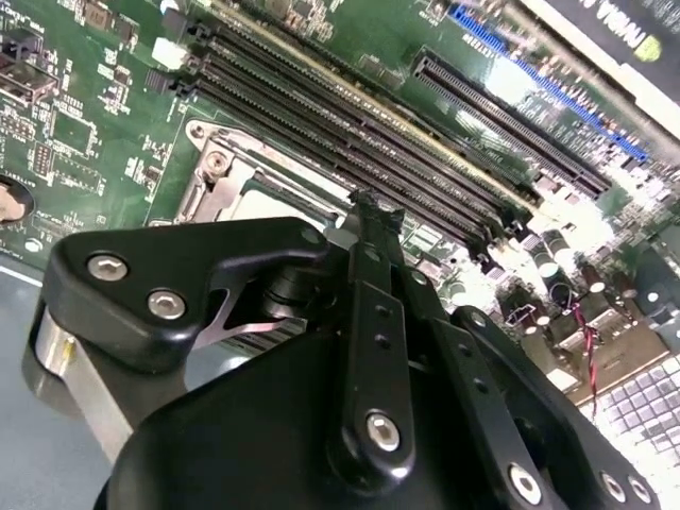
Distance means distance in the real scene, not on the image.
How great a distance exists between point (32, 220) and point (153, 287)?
0.17m

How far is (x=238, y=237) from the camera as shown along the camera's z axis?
97mm

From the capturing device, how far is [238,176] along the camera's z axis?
6.73 inches

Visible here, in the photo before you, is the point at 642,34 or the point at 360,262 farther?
the point at 360,262

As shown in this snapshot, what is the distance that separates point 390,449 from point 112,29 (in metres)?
0.16

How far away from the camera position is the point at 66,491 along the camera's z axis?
297 mm

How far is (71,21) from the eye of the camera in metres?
0.15

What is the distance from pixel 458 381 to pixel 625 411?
5.87 inches

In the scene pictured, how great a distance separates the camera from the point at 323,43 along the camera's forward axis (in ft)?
0.48

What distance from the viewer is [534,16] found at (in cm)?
7.7

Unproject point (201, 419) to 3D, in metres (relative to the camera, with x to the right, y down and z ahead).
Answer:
(-0.019, 0.023, 0.059)

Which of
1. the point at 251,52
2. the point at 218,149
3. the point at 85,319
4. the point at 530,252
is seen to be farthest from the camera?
the point at 530,252

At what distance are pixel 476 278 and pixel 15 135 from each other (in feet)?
0.70

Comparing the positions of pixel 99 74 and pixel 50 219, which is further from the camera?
pixel 50 219

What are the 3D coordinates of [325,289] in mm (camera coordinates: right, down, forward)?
(-3, 10, 111)

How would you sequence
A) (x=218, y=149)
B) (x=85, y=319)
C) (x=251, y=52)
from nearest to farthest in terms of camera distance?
(x=85, y=319)
(x=251, y=52)
(x=218, y=149)

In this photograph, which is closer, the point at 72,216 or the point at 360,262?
the point at 360,262

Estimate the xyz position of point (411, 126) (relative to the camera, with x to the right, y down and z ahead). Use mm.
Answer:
(23, -39, 129)

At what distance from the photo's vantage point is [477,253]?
0.18 m

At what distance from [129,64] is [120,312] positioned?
12.6 centimetres

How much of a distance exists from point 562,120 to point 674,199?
63 millimetres

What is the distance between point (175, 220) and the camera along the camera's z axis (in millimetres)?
188

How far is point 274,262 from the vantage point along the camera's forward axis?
0.10m
